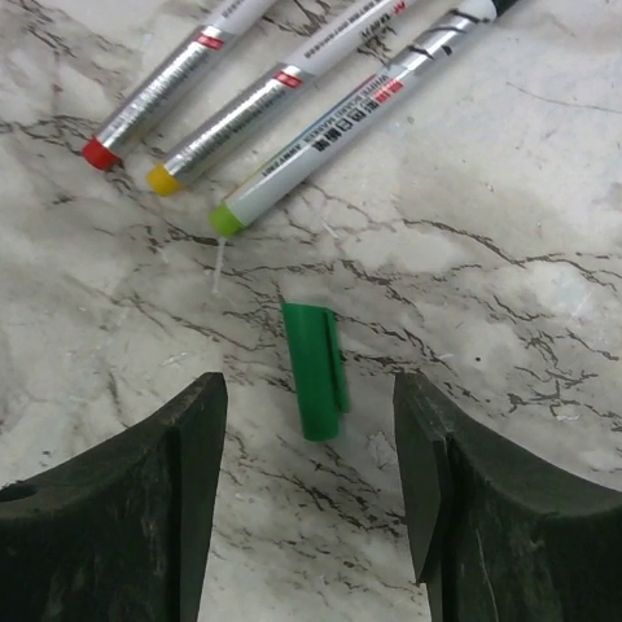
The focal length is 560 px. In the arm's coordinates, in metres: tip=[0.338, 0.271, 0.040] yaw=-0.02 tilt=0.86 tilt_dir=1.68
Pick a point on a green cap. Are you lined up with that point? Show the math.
Green cap: pixel (307, 320)
Spot straight below the gripper: (323, 374)
Offset right in the image ≈ -0.004 m
Offset up in the image ≈ 0.016 m
Image right, in the arm's axes = (cos(yaw), sin(yaw)) = (cos(-0.02), sin(-0.02)) = (1.000, -0.020)
Image up, in the arm's axes = (-sin(yaw), cos(yaw)) = (0.020, 1.000)
Move = offset right · image right + offset up · image up = -0.004 · (1.000, -0.020) + 0.016 · (0.020, 1.000) = (-0.004, 0.016) m
Target = tip + move = (0.338, 0.271) + (-0.004, 0.016) = (0.334, 0.287) m
Distance to move = √((-0.004)² + 0.016²) = 0.016 m
Lined up (within 0.02 m)? 0.016 < 0.02, so yes
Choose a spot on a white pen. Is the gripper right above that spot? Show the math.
White pen: pixel (384, 90)
Spot straight below the gripper: (323, 374)
Offset right in the image ≈ 0.019 m
Offset up in the image ≈ 0.080 m
Image right, in the arm's axes = (cos(yaw), sin(yaw)) = (cos(-0.02), sin(-0.02)) = (1.000, -0.020)
Image up, in the arm's axes = (-sin(yaw), cos(yaw)) = (0.020, 1.000)
Move = offset right · image right + offset up · image up = 0.019 · (1.000, -0.020) + 0.080 · (0.020, 1.000) = (0.021, 0.080) m
Target = tip + move = (0.338, 0.271) + (0.021, 0.080) = (0.359, 0.351) m
Distance to move = √(0.021² + 0.080²) = 0.083 m
Lined up (within 0.02 m)? 0.083 ≥ 0.02, so no
